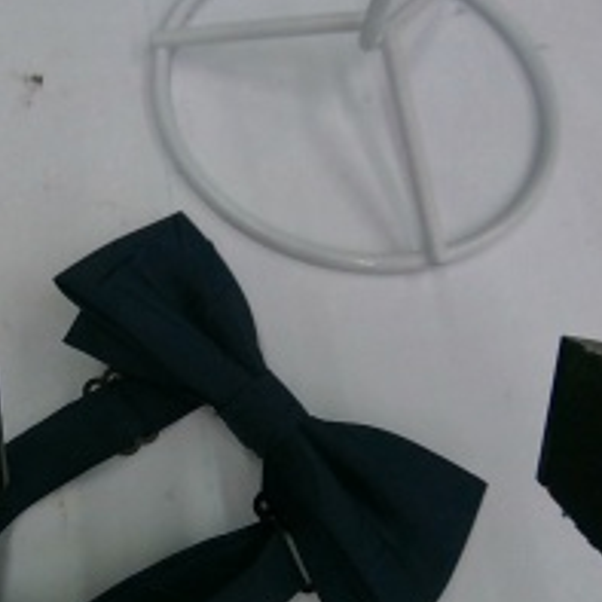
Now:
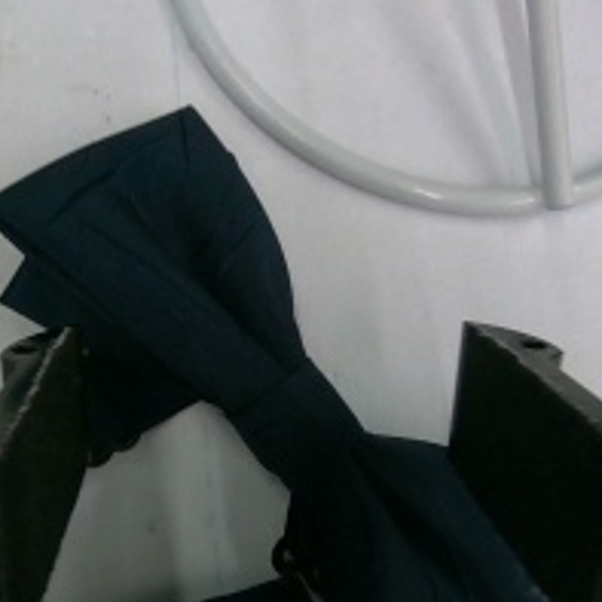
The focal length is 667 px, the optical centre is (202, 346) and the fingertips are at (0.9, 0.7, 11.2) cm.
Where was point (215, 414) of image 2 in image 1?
[212, 412]
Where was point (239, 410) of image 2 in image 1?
[223, 406]
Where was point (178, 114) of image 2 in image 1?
[173, 217]
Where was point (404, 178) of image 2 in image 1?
[331, 251]
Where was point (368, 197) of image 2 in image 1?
[306, 264]
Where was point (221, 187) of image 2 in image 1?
[205, 262]
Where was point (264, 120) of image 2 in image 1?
[231, 218]
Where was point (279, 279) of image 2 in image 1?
[246, 319]
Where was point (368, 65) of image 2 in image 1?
[301, 177]
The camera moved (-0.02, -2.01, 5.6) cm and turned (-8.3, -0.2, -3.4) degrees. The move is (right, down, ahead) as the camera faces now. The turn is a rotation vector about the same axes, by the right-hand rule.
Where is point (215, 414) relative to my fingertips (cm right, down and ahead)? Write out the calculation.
Match in image 1: (212, 412)
Lens distortion: small
Without the rotation = (212, 412) rotated by (8.3, 0.2, 3.4) degrees = (213, 316)
Disparity in y = 316 - 414 = -98 px
Pixels from centre = 316 - 346 = -30 px
Depth = (focal length * move down - pixels from centre * move ahead) / disparity = (667 * (-2.01) - (-30) * 5.6) / (-98) = (-1340.67 - (-168)) / (-98) = -1172.67 / (-98) = 12.0 cm
Right of the camera = (x - centre x) * depth / focal length = (215 - 202) * 12.0 / 667 = 0.2 cm
Down from the camera = (y - centre y) * depth / focal length = (414 - 346) * 12.0 / 667 = 1.2 cm
From the fingertips = (right, down, depth) - fingertips = (0.2, 1.2, 12.0) - (0.9, 0.7, 11.2) = (-0.7, 0.5, 0.8) cm
Would the fingertips close on that exact spot? yes
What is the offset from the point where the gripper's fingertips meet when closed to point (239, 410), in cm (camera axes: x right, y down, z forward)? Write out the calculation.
Match in image 1: (223, 406)
Lens distortion: small
Without the rotation = (223, 406) rotated by (8.3, 0.2, 3.4) degrees = (225, 310)
Disparity in y = 310 - 410 = -100 px
Pixels from centre = 310 - 346 = -36 px
Depth = (focal length * move down - pixels from centre * move ahead) / disparity = (667 * (-2.01) - (-36) * 5.6) / (-100) = (-1340.67 - (-201.6)) / (-100) = -1139.07 / (-100) = 11.4 cm
Right of the camera = (x - centre x) * depth / focal length = (239 - 202) * 11.4 / 667 = 0.6 cm
Down from the camera = (y - centre y) * depth / focal length = (410 - 346) * 11.4 / 667 = 1.1 cm
From the fingertips = (right, down, depth) - fingertips = (0.6, 1.1, 11.4) - (0.9, 0.7, 11.2) = (-0.3, 0.4, 0.2) cm
Would the fingertips close on that exact spot? yes
